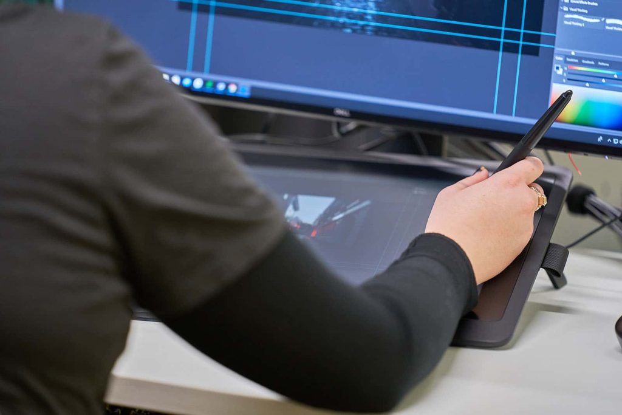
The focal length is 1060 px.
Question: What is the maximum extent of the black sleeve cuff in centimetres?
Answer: about 6.5 centimeters

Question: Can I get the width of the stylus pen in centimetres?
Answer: about 1.3 centimeters

